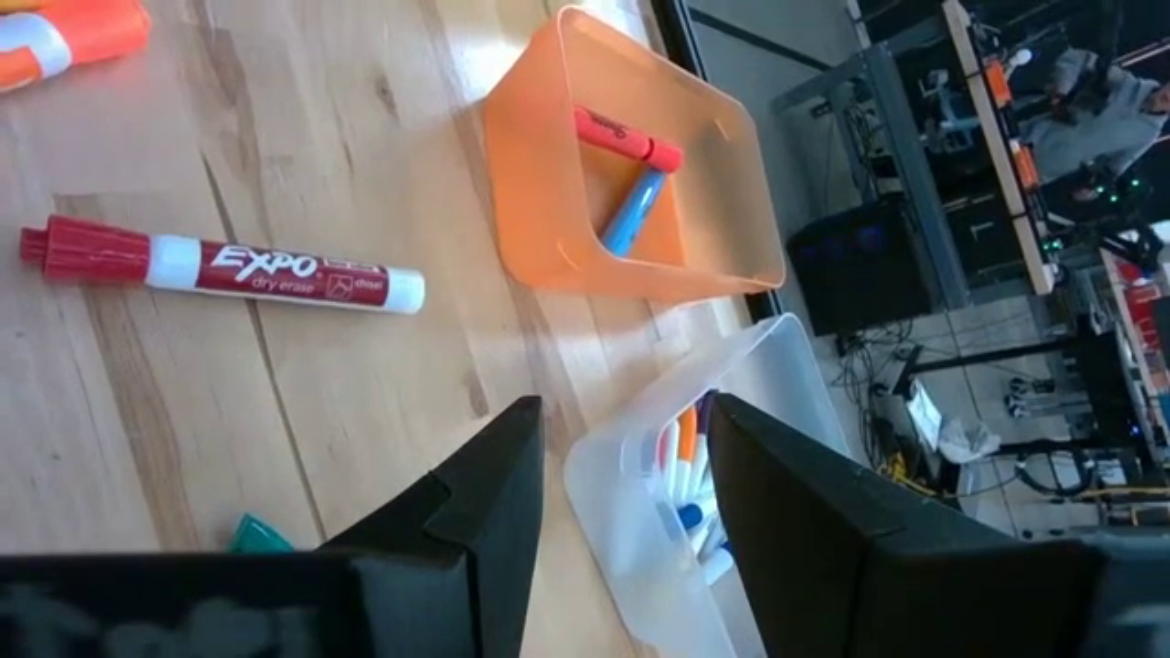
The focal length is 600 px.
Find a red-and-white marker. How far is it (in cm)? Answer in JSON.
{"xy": [92, 253], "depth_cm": 16.6}
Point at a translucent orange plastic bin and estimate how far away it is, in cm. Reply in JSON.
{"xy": [708, 254], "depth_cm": 43.9}
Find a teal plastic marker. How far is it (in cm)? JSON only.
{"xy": [624, 229], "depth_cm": 35.2}
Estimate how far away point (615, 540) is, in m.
0.288
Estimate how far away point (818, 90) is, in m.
3.008
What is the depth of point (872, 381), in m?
3.024
